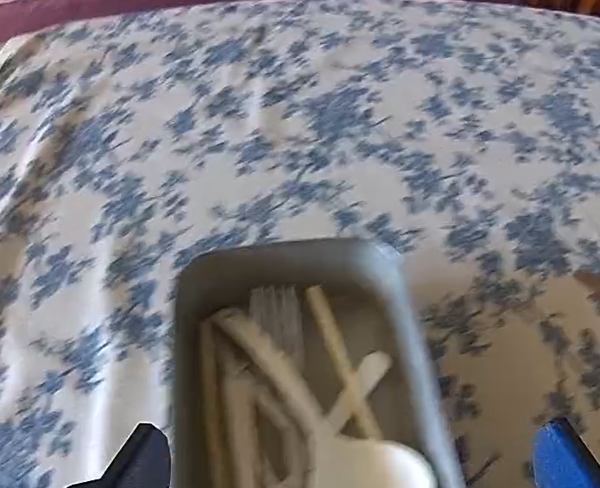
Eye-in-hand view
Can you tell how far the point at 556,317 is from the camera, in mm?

The camera sees the point at 556,317 at a depth of 315 mm.

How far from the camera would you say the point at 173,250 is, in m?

Looking through the camera, the point at 173,250 is about 0.362 m away.

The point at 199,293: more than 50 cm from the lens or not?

No.

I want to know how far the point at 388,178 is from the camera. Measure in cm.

The z-distance from the camera to the point at 388,178 is 40.7 cm.

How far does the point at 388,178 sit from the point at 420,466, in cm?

Straight-line distance, the point at 420,466 to the point at 388,178: 23.8 cm.

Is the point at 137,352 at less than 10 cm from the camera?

No.

